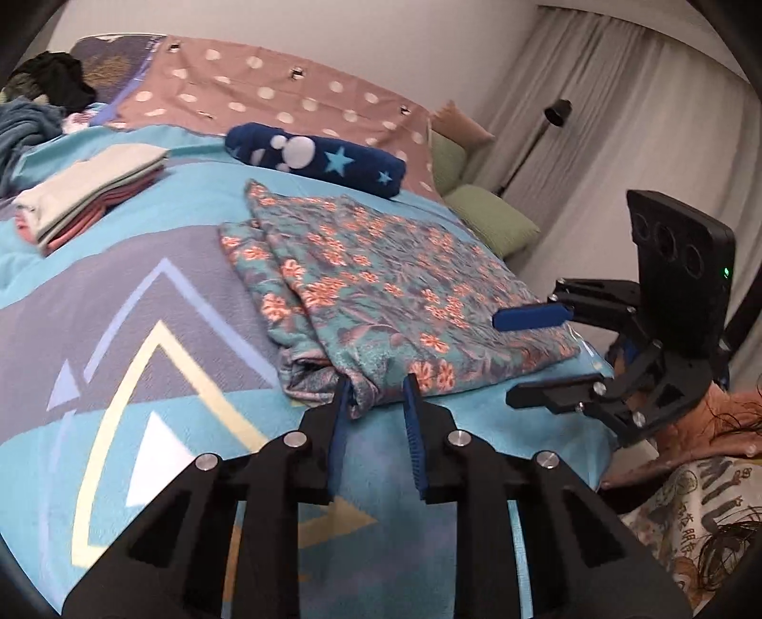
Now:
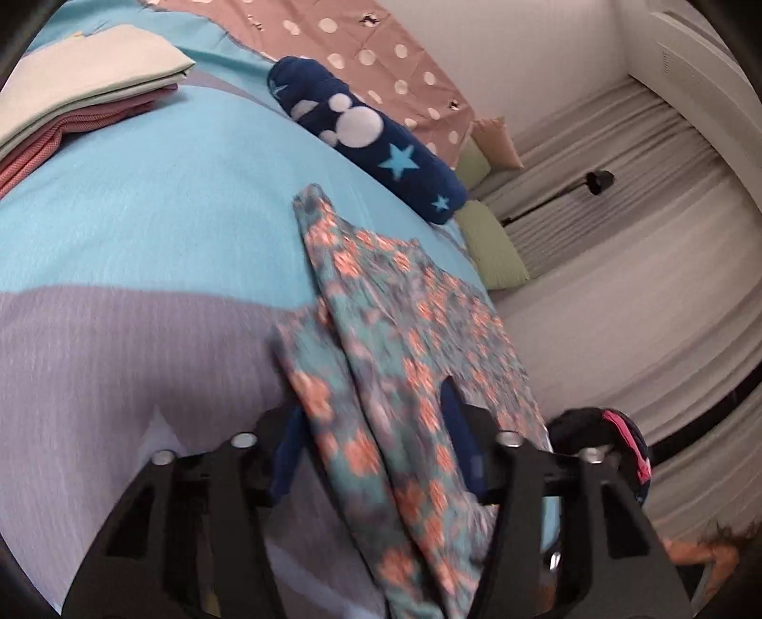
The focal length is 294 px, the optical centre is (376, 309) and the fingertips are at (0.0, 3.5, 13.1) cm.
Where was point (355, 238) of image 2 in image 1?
[286, 199]
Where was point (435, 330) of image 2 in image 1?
[364, 236]
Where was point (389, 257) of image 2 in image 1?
[317, 205]
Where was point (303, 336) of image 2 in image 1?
[232, 225]
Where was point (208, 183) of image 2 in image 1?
[195, 197]
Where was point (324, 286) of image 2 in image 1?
[252, 211]
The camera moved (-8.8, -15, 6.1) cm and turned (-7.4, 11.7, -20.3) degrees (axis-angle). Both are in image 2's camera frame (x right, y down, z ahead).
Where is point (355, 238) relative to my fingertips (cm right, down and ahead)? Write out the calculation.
In image 1: (286, 199)
Lens distortion: too large to triangulate
Depth by eye ~ 20.6 cm
Right of the camera = (x - centre x) * depth / focal length = (355 - 376) * 20.6 / 294 = -1.5 cm
Down from the camera = (y - centre y) * depth / focal length = (238 - 309) * 20.6 / 294 = -5.0 cm
Offset = (right, down, depth) - fingertips = (-1.5, -5.0, 20.6) - (0.0, 3.5, 13.1) = (-1.5, -8.5, 7.5) cm
If I closed now, would that point be between the fingertips? no
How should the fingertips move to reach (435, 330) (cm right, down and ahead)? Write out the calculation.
In image 1: (364, 236)
Lens distortion: small
Corrected for the turn = (364, 236) rotated by (7.4, -11.7, 20.3) degrees = (337, 182)
Disparity in y = 182 - 330 = -148 px
Pixels from centre = 182 - 309 = -127 px
Depth = (focal length * move down - pixels from centre * move ahead) / disparity = (294 * (-15) - (-127) * 6.1) / (-148) = (-4410 - (-774.7)) / (-148) = -3635.3 / (-148) = 24.6 cm
Right of the camera = (x - centre x) * depth / focal length = (435 - 376) * 24.6 / 294 = 4.9 cm
Down from the camera = (y - centre y) * depth / focal length = (330 - 309) * 24.6 / 294 = 1.8 cm
Offset = (right, down, depth) - fingertips = (4.9, 1.8, 24.6) - (0.0, 3.5, 13.1) = (4.9, -1.7, 11.5) cm
If I closed now, would that point be between the fingertips? no
